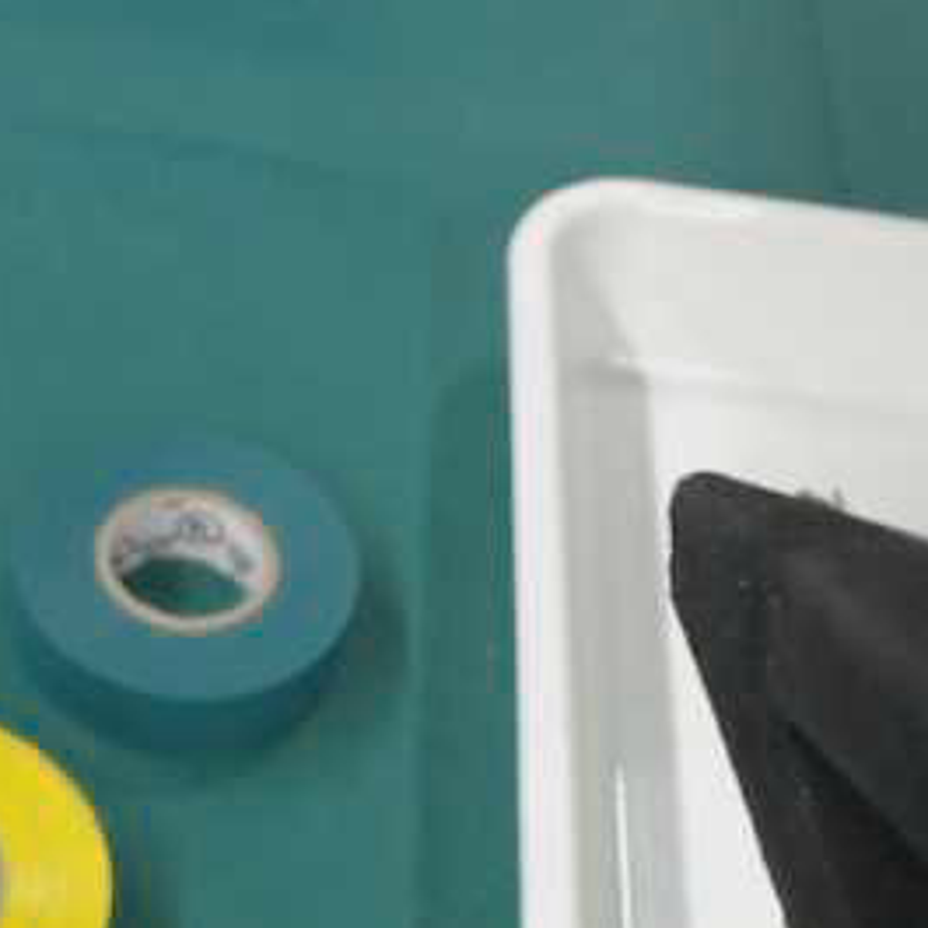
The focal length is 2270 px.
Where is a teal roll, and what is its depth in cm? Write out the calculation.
Location: (183, 572)
Edge pixels: (33, 659), (351, 540)
Apparent size = sqrt((351 - 33)^2 + (659 - 540)^2) = 340 px
Actual size: about 7.0 cm
Depth = focal length * actual size / apparent size = 2270 * 7.0 / 340 = 46.7 cm
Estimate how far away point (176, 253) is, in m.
0.54
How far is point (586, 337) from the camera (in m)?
0.52
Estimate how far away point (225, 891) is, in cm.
42.3
